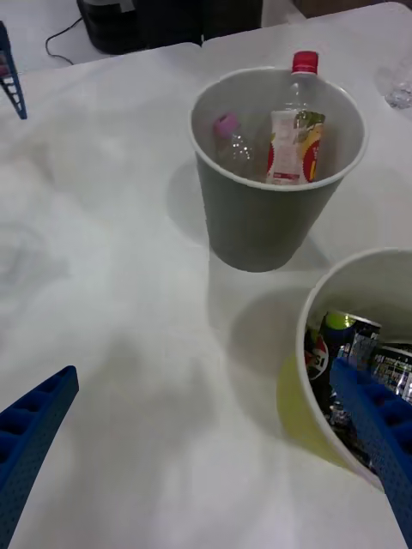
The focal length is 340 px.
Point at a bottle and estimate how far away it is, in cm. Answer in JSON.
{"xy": [232, 149], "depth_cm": 45.9}
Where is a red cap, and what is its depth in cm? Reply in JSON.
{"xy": [300, 62], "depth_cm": 39.4}
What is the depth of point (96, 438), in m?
0.435
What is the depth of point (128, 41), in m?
2.044
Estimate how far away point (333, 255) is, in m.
0.564
